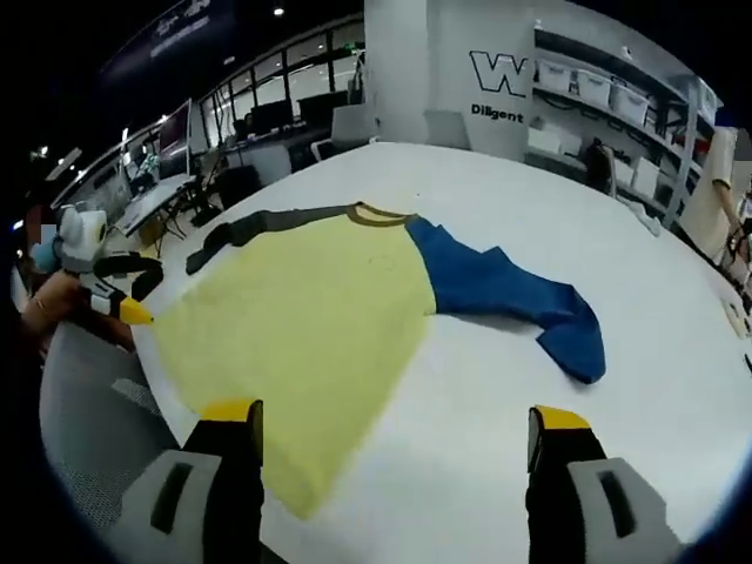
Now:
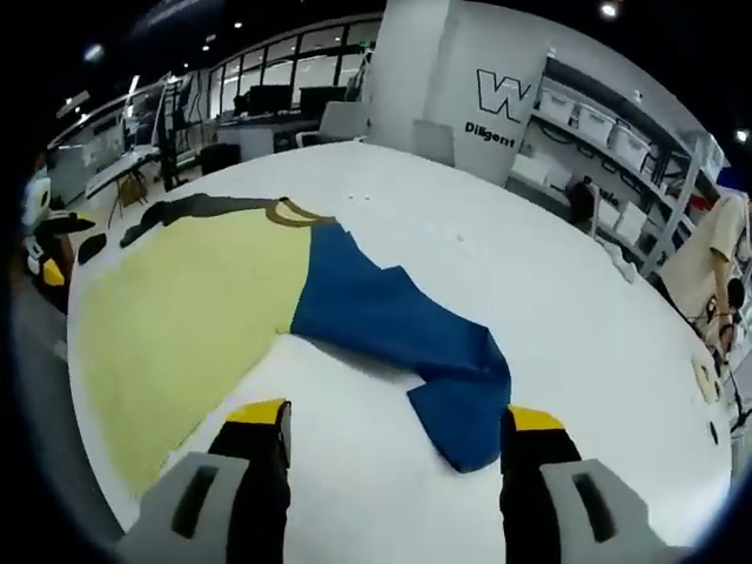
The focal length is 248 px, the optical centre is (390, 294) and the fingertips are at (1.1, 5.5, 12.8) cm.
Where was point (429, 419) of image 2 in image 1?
[557, 354]
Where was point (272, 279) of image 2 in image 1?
[390, 273]
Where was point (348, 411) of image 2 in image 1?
[504, 361]
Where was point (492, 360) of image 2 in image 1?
[581, 307]
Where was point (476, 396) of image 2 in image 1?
[580, 333]
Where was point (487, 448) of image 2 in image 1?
[598, 365]
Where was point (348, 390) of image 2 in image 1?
[498, 346]
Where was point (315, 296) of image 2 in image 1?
[443, 280]
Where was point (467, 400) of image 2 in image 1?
[575, 336]
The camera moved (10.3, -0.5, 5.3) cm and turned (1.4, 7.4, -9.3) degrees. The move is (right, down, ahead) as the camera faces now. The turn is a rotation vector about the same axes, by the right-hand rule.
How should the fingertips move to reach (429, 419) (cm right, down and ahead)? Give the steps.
Same point in image 1: (557, 354)
Lens distortion: too large to triangulate
Depth by eye ~ 17.5 cm
Right of the camera ~ 3.1 cm
Down from the camera ~ 9.8 cm
From the fingertips = (right, down, depth) - fingertips = (3.1, 9.8, 17.5) - (1.1, 5.5, 12.8) = (2.0, 4.3, 4.7) cm
Would the fingertips close on that exact spot? no
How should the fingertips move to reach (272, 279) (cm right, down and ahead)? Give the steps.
Same point in image 1: (390, 273)
Lens distortion: too large to triangulate
Depth by eye ~ 25.4 cm
Right of the camera ~ -13.2 cm
Down from the camera ~ -1.7 cm
From the fingertips = (right, down, depth) - fingertips = (-13.2, -1.7, 25.4) - (1.1, 5.5, 12.8) = (-14.3, -7.2, 12.6) cm
Would the fingertips close on that exact spot? no
